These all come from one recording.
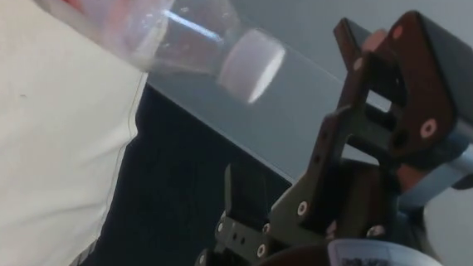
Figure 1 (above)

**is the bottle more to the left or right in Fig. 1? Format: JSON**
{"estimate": "left"}

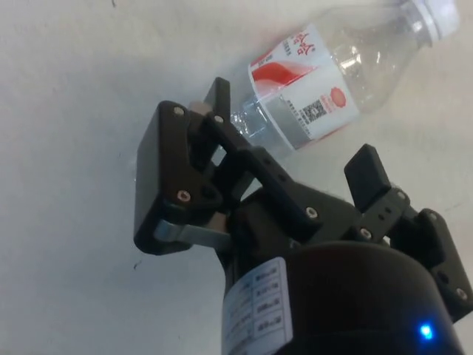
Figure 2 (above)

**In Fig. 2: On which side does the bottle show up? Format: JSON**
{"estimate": "right"}

